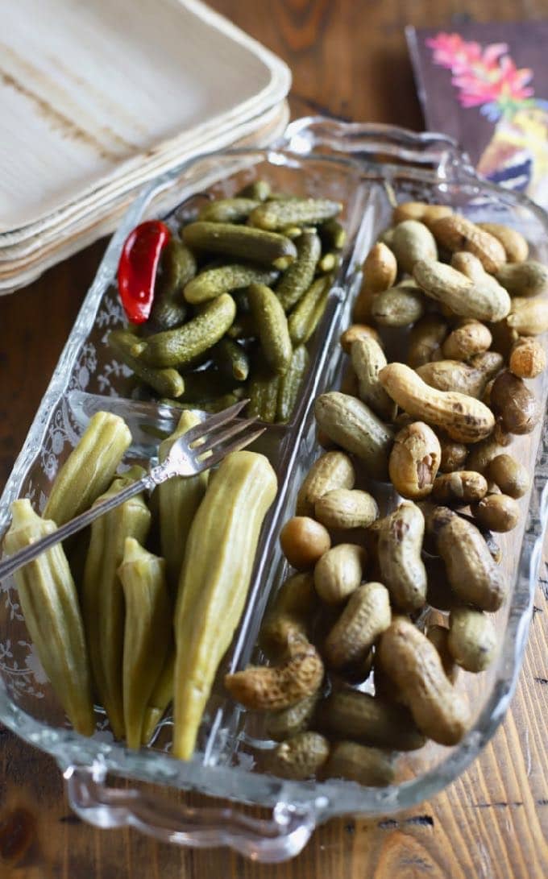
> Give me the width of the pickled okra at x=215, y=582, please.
21 mm
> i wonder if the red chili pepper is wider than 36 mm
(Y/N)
N
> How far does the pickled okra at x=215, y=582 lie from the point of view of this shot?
443 mm
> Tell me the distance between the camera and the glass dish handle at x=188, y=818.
405 mm
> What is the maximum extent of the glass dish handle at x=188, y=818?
71 mm
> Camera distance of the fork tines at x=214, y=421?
491 mm
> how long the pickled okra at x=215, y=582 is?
99 mm
